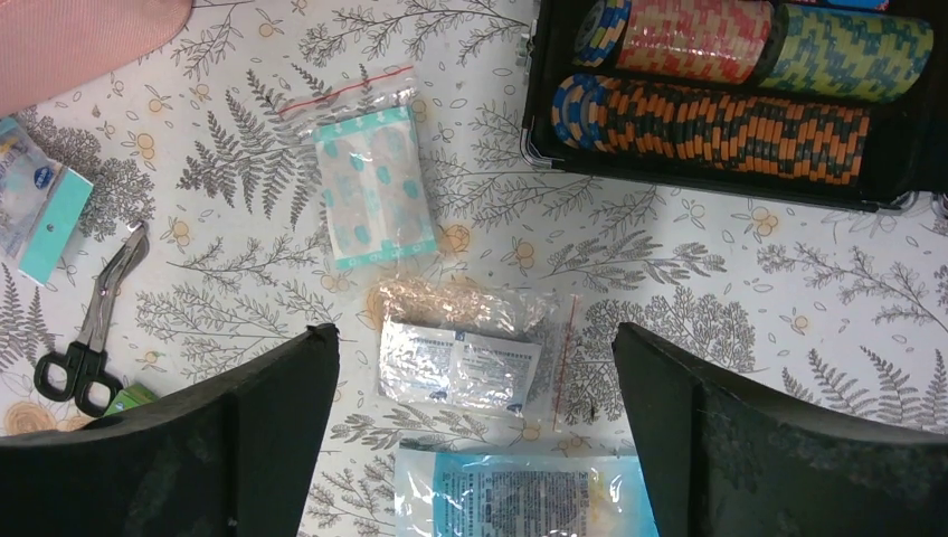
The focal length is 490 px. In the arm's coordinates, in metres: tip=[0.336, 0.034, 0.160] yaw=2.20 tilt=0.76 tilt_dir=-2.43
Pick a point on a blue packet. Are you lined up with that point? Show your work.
Blue packet: pixel (465, 495)
Going straight down, the gripper lands at: (500, 273)
Gap right in the picture ≈ -0.023 m
Gap up in the picture ≈ -0.142 m
Picture right, in the arm's axes = (cos(yaw), sin(yaw)) = (cos(2.20), sin(2.20)) = (-0.589, 0.808)
Picture up, in the arm's axes = (-sin(yaw), cos(yaw)) = (-0.808, -0.589)
Move = gap right × picture right + gap up × picture up = -0.023 × (-0.589, 0.808) + (-0.142) × (-0.808, -0.589) = (0.128, 0.065) m
Target = tip + move = (0.336, 0.034) + (0.128, 0.065) = (0.464, 0.099) m
Distance to move = √(0.128² + 0.065²) = 0.144 m
Lined up (within 0.02 m)? 0.144 ≥ 0.02, so no
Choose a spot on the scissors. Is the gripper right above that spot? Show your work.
Scissors: pixel (84, 358)
Going straight down, the gripper lands at: (500, 273)
Gap right in the picture ≈ -0.289 m
Gap up in the picture ≈ -0.059 m
Picture right, in the arm's axes = (cos(yaw), sin(yaw)) = (cos(2.20), sin(2.20)) = (-0.589, 0.808)
Picture up, in the arm's axes = (-sin(yaw), cos(yaw)) = (-0.808, -0.589)
Move = gap right × picture right + gap up × picture up = -0.289 × (-0.589, 0.808) + (-0.059) × (-0.808, -0.589) = (0.218, -0.199) m
Target = tip + move = (0.336, 0.034) + (0.218, -0.199) = (0.554, -0.165) m
Distance to move = √(0.218² + (-0.199)²) = 0.295 m
Lined up (within 0.02 m)? 0.295 ≥ 0.02, so no
